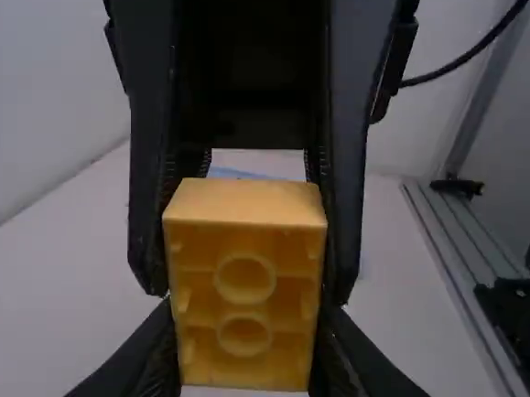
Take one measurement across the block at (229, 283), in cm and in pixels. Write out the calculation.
Actual size ≈ 3.1 cm
Endpoints: (170, 281), (320, 287)
Size in the image = sqrt((320 - 170)^2 + (287 - 281)^2) = 150 px
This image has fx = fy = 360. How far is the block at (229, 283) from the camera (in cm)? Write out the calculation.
Depth = focal length * actual size / size in the image = 360 * 3.1 / 150 = 7.4 cm
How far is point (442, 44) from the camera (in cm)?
75.0
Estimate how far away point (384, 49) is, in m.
0.081
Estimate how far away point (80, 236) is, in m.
0.533
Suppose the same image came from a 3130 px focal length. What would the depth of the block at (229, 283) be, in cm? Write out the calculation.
Depth = focal length * actual size / size in the image = 3130 * 3.1 / 150 = 64.7 cm
